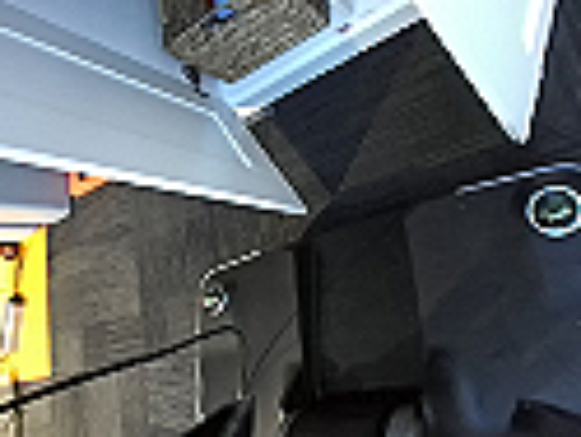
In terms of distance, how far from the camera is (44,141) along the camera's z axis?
51.8 centimetres

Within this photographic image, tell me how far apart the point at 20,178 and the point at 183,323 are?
83.8 centimetres

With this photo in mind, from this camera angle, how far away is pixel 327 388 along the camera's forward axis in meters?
0.58

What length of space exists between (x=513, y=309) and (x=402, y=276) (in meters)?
0.16

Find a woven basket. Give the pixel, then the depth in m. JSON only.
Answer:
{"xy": [244, 30], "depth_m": 0.854}

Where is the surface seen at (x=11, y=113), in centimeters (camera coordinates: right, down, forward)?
(-34.0, -12.8, 51.5)

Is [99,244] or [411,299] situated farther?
[99,244]

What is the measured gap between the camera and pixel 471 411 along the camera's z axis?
0.44m

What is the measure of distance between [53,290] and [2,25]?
4.084 ft

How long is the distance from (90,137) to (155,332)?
2.643ft

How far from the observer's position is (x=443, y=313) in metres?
0.48

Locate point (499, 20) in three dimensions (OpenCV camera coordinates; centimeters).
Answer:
(24.1, -22.8, 45.4)

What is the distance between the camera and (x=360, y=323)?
584 millimetres

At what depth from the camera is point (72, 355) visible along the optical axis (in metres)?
1.50

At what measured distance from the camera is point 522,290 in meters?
0.43

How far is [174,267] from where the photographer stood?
3.998 feet

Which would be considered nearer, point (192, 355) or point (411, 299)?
point (411, 299)

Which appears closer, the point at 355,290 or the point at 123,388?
the point at 355,290
